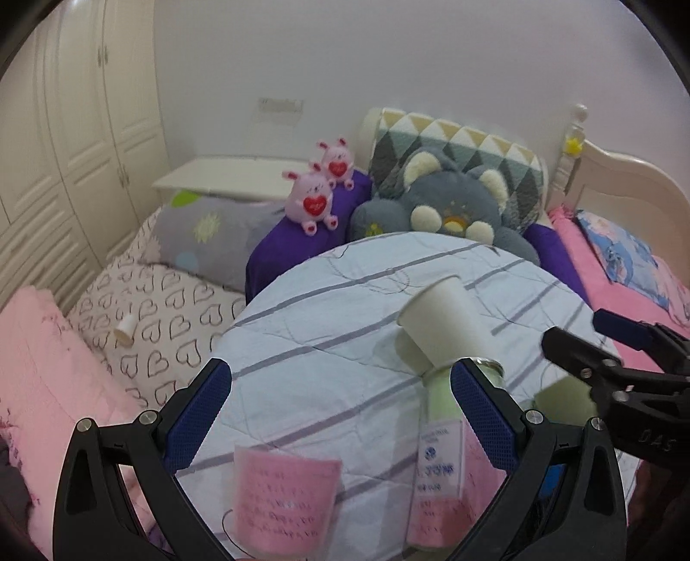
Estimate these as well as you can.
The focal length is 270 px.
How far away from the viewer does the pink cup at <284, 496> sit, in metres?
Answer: 0.105 metres
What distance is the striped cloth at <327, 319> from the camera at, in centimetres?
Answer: 26.0 centimetres
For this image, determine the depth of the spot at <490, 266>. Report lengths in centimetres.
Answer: 33.3 centimetres
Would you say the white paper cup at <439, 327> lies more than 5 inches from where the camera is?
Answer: Yes
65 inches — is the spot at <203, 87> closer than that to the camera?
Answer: Yes
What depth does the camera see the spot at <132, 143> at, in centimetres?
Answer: 107.4 centimetres
